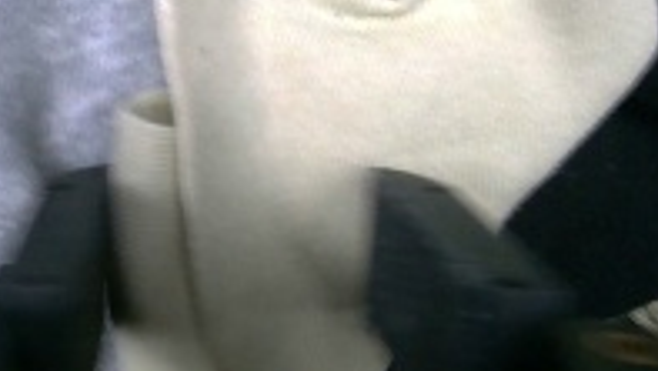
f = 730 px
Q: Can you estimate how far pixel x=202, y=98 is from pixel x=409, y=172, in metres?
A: 0.029 meters
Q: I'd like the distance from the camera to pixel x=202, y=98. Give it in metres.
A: 0.083 meters
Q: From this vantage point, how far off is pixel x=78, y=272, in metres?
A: 0.070 meters
